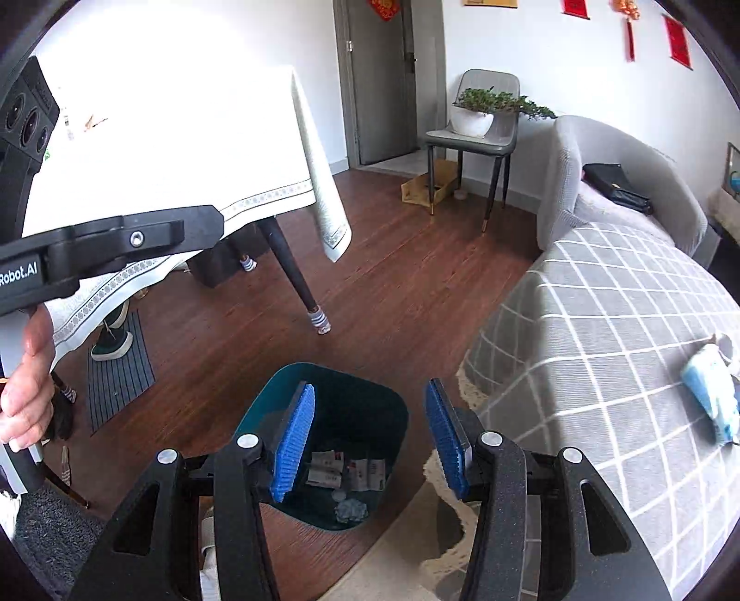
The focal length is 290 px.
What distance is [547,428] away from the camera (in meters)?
0.11

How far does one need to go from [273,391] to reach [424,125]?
111.42 inches

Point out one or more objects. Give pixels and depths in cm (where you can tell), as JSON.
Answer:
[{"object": "beige rug", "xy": [407, 555]}, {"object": "crumpled wad", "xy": [351, 511], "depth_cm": 46.0}]

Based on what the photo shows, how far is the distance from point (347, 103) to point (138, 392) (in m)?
2.29

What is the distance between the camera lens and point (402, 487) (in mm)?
518

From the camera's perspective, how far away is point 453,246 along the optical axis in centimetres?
116.9

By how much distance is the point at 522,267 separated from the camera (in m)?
1.04

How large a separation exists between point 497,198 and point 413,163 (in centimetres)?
95.4

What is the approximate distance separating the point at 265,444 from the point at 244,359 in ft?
2.67

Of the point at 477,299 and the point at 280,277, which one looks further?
the point at 280,277

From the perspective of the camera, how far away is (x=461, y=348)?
0.78 metres

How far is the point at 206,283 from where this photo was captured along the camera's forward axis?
3.520 ft

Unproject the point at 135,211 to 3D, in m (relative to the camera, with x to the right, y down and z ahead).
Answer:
(-0.342, -0.148, 0.292)

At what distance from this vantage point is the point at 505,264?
1061 mm

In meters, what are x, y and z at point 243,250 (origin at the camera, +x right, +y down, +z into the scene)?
(-0.530, -0.260, 1.105)

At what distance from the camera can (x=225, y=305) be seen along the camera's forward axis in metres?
0.99

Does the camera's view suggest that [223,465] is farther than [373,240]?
No

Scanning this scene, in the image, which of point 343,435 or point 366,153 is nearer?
point 343,435
